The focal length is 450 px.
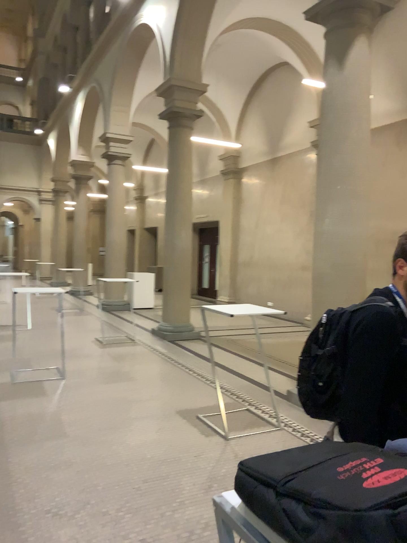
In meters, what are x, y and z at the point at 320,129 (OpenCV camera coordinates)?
(1.20, -1.39, 4.63)

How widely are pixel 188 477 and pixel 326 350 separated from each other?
6.51 feet

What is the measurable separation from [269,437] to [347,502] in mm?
3456

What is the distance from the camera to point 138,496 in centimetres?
295

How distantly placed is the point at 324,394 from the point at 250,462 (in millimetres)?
876

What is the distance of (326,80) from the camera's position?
4.63 meters

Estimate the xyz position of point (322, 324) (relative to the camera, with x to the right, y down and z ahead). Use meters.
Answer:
(0.47, 0.23, 1.79)

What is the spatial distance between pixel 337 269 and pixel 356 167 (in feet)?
3.43

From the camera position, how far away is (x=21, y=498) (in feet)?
9.47

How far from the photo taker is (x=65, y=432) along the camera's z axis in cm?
390

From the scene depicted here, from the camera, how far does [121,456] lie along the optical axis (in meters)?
3.51

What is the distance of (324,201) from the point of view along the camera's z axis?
459 centimetres

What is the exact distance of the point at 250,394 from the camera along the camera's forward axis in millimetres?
4742

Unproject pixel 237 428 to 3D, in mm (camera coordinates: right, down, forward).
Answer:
(316, 1480, 4109)

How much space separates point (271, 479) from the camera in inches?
33.3

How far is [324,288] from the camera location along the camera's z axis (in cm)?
462

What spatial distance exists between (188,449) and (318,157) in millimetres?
3075

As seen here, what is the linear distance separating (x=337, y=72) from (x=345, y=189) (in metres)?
1.18
